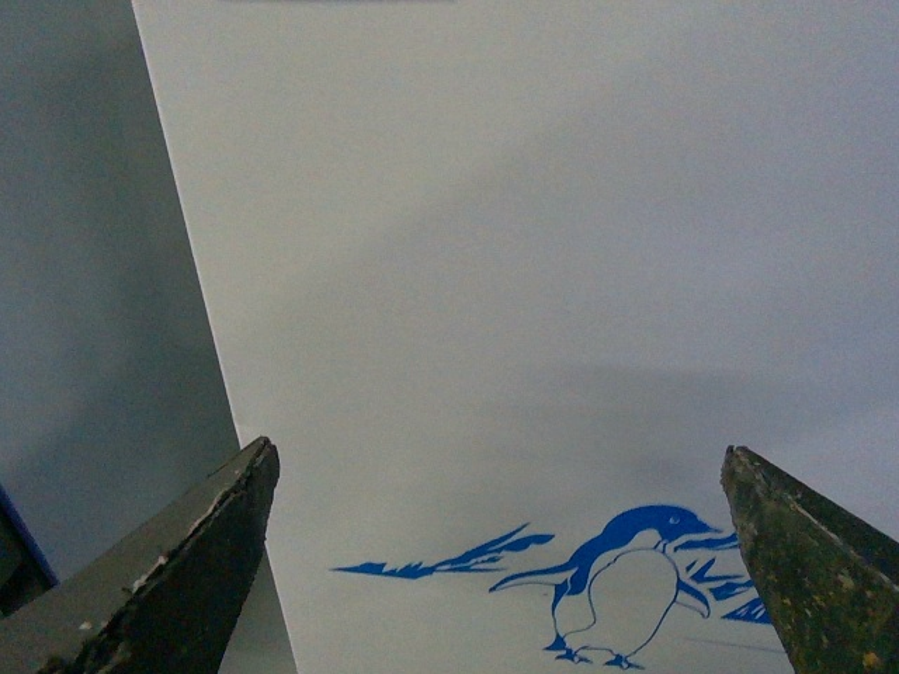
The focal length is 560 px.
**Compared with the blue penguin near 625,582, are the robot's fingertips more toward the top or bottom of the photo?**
Top

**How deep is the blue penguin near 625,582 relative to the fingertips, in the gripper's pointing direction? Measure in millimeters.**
Roughly 84 millimeters

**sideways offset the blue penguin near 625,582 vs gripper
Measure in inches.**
2.8 inches right

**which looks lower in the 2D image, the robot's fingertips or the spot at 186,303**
The robot's fingertips

